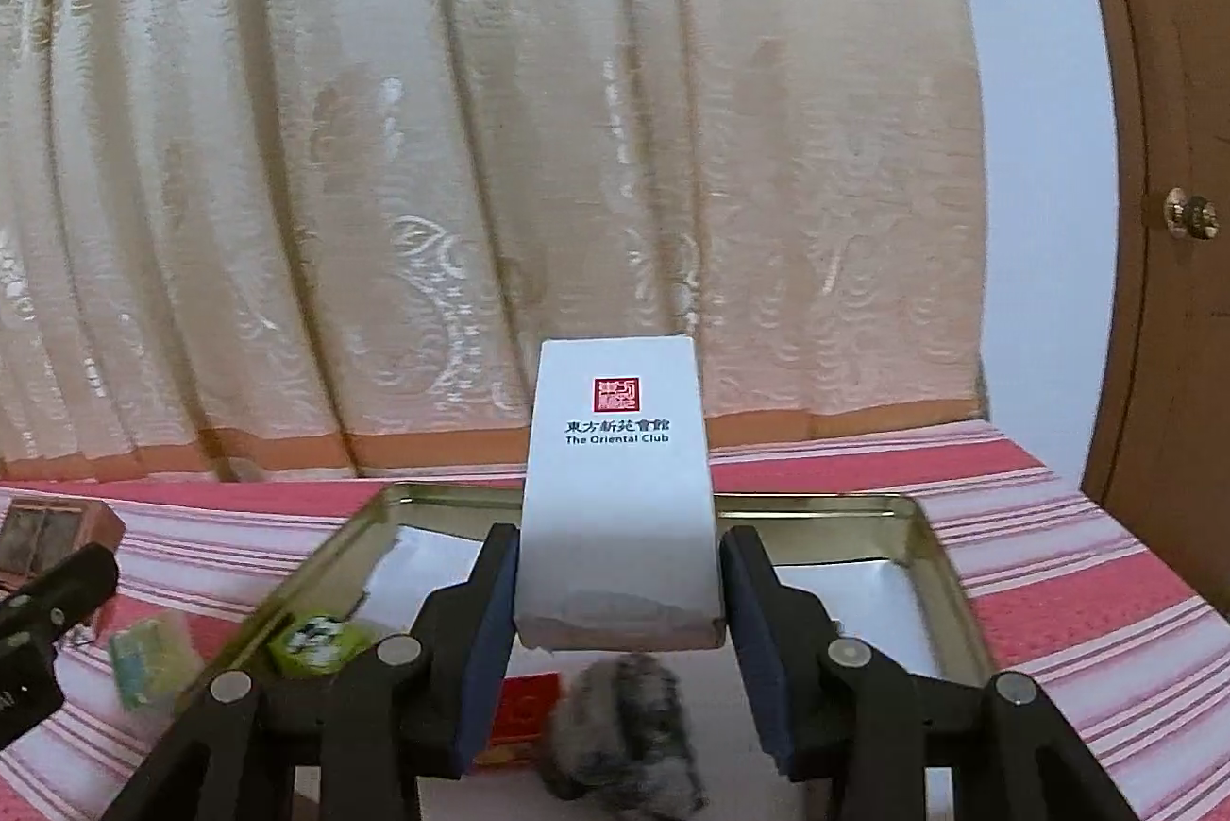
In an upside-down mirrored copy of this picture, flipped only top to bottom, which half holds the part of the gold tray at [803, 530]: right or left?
Right
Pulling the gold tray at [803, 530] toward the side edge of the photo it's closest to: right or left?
Right
